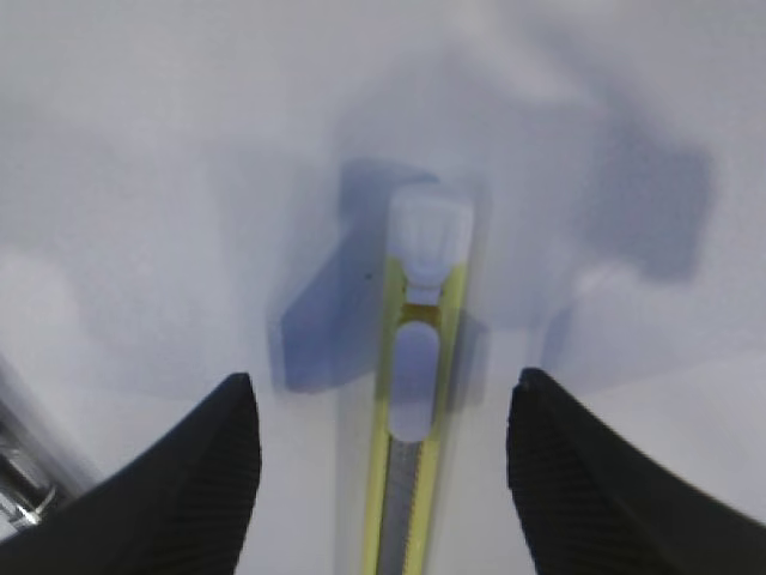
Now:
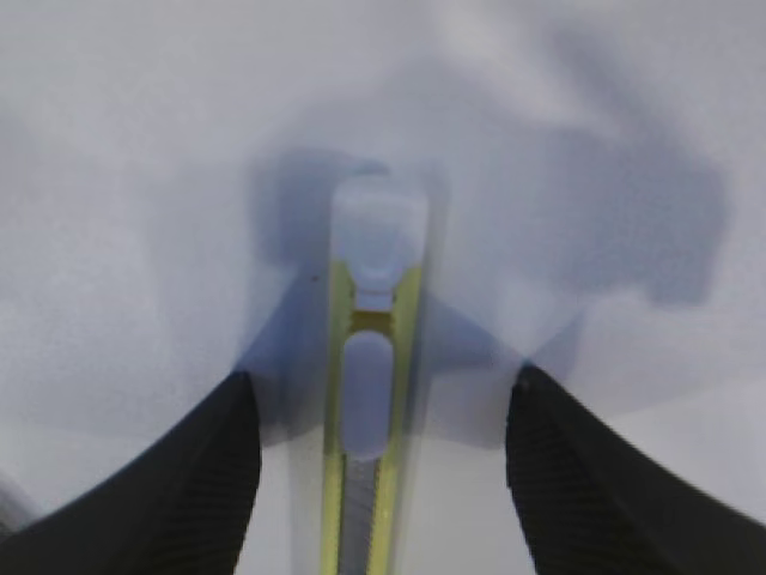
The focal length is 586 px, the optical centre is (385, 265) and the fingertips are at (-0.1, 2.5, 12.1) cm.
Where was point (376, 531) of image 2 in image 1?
[415, 514]
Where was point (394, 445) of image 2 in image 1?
[436, 427]
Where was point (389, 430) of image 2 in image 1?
[433, 416]
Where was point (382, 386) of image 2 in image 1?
[428, 372]
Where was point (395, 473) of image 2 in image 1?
[436, 454]
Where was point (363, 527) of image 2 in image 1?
[403, 511]
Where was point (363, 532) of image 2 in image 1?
[403, 516]
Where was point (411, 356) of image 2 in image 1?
[454, 344]
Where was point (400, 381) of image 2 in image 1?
[444, 368]
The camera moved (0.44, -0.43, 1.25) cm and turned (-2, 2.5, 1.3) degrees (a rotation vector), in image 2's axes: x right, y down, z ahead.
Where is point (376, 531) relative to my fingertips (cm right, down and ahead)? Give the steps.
Match in image 1: (415, 514)
Lens distortion: small
With the camera's turn undone = (415, 514) rotated by (2, -2.5, -1.3) degrees = (394, 489)
Parallax in y = 489 - 531 = -42 px
Pixels from centre = 489 - 265 = 224 px
Depth = (focal length * move down - pixels from centre * move ahead) / parallax = (586 * (-0.43) - 224 * 1.25) / (-42) = (-251.98 - 280) / (-42) = -531.98 / (-42) = 12.7 cm
Right of the camera = (x - centre x) * depth / focal length = (376 - 385) * 12.7 / 586 = -0.2 cm
Down from the camera = (y - centre y) * depth / focal length = (531 - 265) * 12.7 / 586 = 5.8 cm
From the fingertips = (right, down, depth) - fingertips = (-0.2, 5.8, 12.7) - (-0.1, 2.5, 12.1) = (-0.1, 3.3, 0.6) cm
If I closed now, would that point be between the fingertips? no
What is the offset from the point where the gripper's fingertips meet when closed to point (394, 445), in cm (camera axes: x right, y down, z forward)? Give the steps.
Match in image 1: (436, 427)
Lens distortion: small
With the camera's turn undone = (436, 427) rotated by (2, -2.5, -1.3) degrees = (413, 404)
Parallax in y = 404 - 445 = -41 px
Pixels from centre = 404 - 265 = 139 px
Depth = (focal length * move down - pixels from centre * move ahead) / parallax = (586 * (-0.43) - 139 * 1.25) / (-41) = (-251.98 - 173.75) / (-41) = -425.73 / (-41) = 10.4 cm
Right of the camera = (x - centre x) * depth / focal length = (394 - 385) * 10.4 / 586 = 0.2 cm
Down from the camera = (y - centre y) * depth / focal length = (445 - 265) * 10.4 / 586 = 3.2 cm
From the fingertips = (right, down, depth) - fingertips = (0.2, 3.2, 10.4) - (-0.1, 2.5, 12.1) = (0.3, 0.7, -1.7) cm
If I closed now, would that point be between the fingertips? yes
